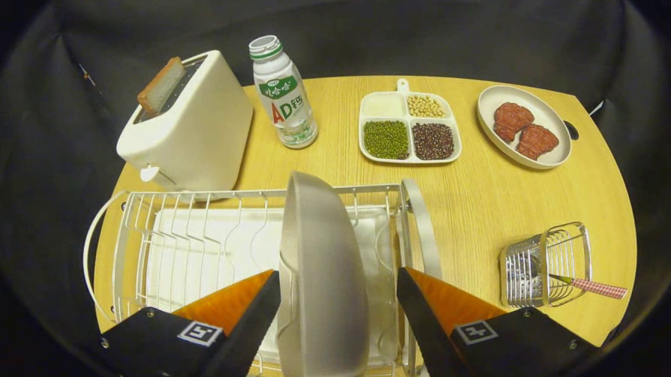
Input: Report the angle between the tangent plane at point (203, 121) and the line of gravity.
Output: 3 degrees.
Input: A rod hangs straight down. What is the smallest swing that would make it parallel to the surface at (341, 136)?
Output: 90 degrees.
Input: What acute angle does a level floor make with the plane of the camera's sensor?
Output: 27 degrees.
